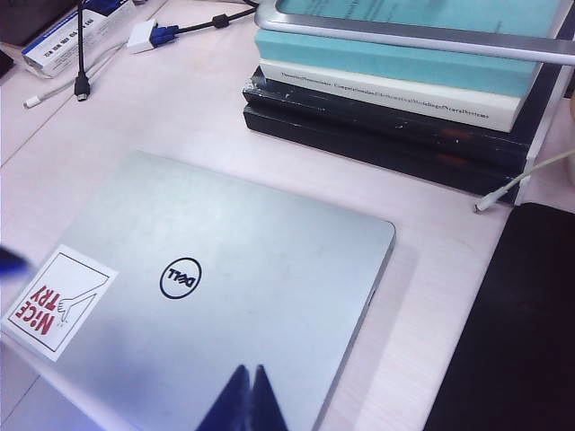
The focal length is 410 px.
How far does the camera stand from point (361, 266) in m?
0.333

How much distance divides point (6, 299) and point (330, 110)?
379 mm

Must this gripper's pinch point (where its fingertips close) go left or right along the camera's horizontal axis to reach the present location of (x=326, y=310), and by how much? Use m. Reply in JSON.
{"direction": "right", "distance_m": 0.036}

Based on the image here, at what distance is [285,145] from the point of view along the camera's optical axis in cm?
45.0

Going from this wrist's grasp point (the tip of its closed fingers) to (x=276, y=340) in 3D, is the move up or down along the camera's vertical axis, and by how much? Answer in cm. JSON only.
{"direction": "down", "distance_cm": 6.1}

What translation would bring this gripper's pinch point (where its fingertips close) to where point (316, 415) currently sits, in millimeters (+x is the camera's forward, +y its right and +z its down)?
(188, 26, 102)

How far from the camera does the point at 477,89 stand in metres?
0.328

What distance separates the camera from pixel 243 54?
0.563 metres

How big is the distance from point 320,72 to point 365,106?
5.5cm

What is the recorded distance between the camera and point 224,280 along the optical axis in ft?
1.174

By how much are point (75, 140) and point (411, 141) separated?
0.441m

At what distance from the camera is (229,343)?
12.82 inches

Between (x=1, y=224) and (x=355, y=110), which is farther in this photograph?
(x=1, y=224)

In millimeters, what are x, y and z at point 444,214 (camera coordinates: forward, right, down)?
(359, 133, 0)

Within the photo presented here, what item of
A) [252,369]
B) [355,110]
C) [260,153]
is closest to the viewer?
[252,369]

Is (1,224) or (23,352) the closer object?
(23,352)

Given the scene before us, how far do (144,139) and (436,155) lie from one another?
1.161ft

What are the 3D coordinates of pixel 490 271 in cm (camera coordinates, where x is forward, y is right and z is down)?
(32.0, 15.4, 4.5)

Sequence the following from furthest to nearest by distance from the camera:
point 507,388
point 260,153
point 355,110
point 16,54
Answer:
point 16,54 → point 260,153 → point 355,110 → point 507,388

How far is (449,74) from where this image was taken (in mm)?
331

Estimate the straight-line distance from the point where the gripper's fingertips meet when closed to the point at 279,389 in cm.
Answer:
22.2

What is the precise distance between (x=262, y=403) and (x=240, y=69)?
0.521 metres

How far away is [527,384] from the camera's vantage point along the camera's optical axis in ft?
0.897

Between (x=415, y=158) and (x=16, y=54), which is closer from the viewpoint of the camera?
(x=415, y=158)

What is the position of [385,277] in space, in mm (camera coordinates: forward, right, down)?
(341, 78, 52)

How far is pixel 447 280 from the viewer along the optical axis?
32.7 cm

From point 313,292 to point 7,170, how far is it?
1.570 feet
